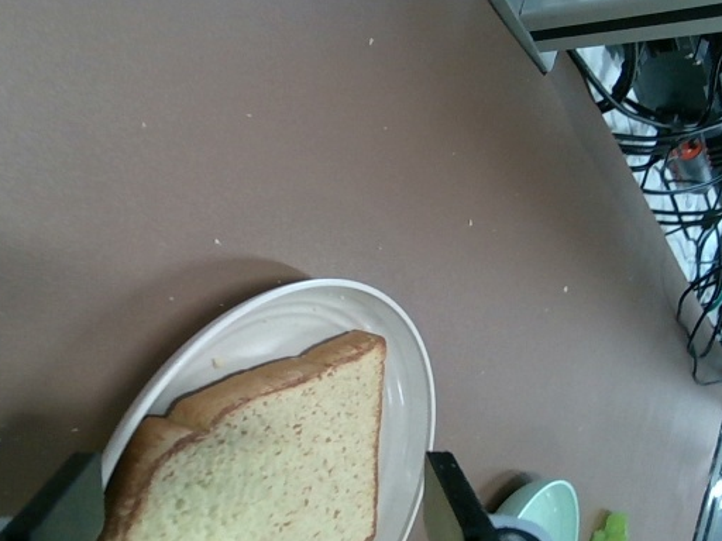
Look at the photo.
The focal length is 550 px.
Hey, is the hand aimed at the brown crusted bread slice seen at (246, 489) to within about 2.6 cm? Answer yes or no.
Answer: No
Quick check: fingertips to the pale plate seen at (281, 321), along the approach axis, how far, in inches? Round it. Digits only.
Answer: 3
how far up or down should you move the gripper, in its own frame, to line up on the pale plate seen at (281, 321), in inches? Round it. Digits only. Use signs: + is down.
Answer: -1
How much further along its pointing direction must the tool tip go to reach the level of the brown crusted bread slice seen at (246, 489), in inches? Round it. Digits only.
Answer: 2
